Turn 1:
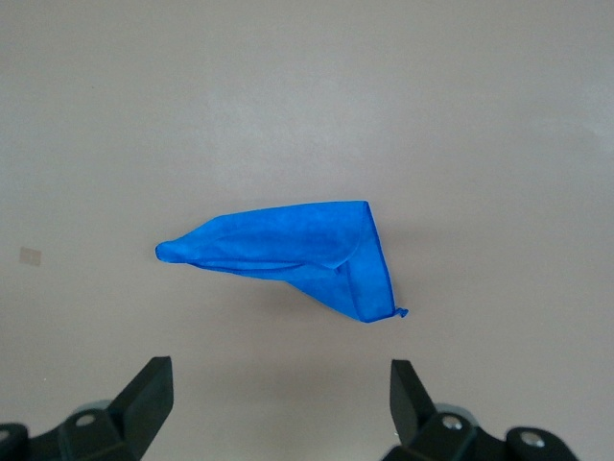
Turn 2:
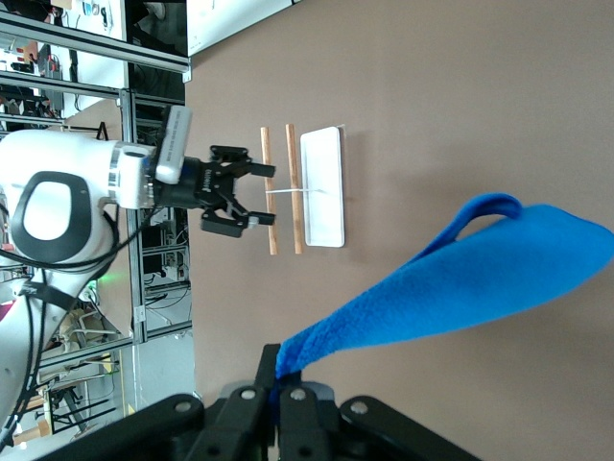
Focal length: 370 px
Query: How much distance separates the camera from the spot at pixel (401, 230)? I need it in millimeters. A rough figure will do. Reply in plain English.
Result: I'd say 651 mm.
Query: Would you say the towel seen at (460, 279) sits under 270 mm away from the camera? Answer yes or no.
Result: Yes.
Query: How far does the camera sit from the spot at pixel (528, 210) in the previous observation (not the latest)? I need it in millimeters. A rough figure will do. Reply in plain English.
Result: Around 546 mm.
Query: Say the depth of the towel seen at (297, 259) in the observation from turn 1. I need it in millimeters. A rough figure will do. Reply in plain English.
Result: Estimated at 536 mm.
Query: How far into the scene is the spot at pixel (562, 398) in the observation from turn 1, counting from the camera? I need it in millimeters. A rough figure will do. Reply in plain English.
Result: Its depth is about 590 mm.
